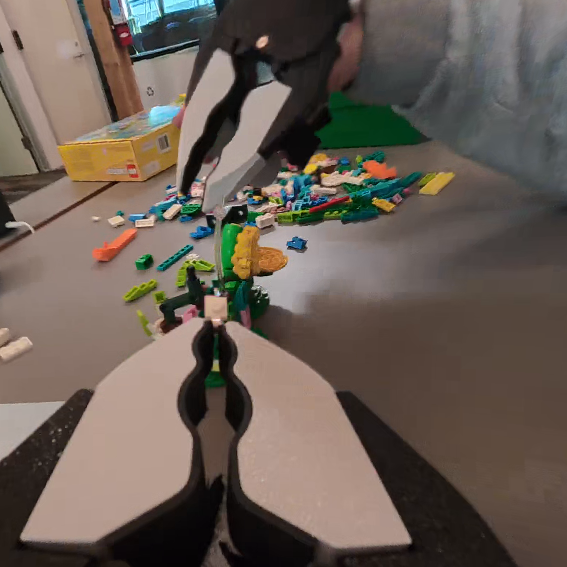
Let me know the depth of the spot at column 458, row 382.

approximately 22.2 cm

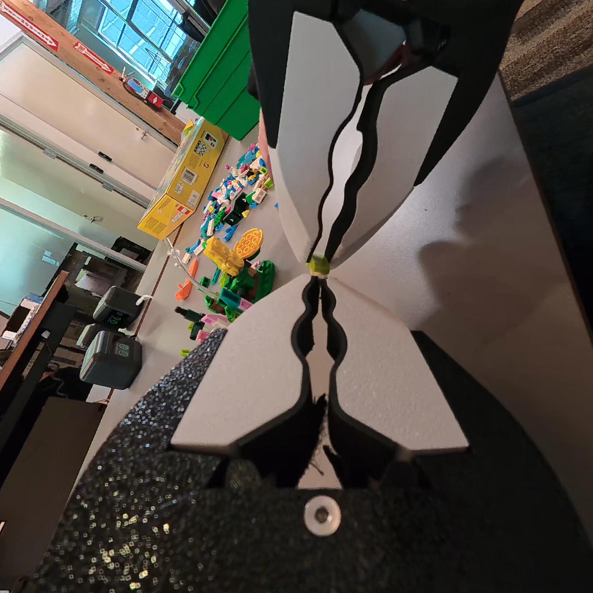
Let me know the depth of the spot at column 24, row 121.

approximately 378.3 cm

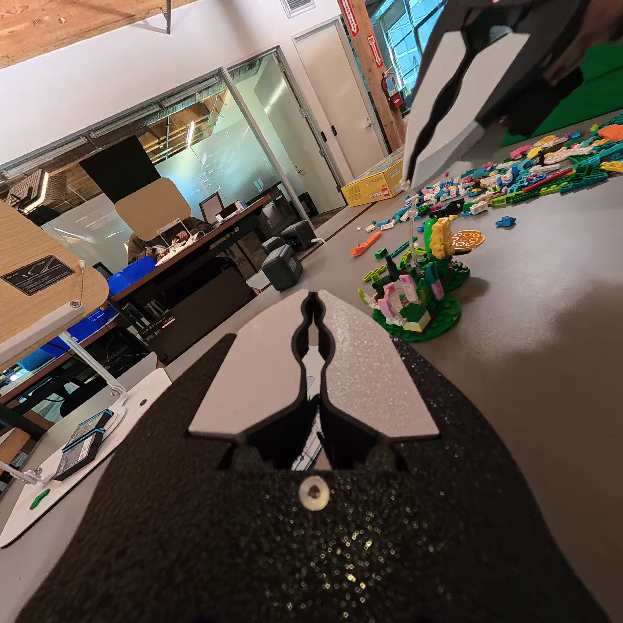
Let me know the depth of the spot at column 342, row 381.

approximately 7.7 cm

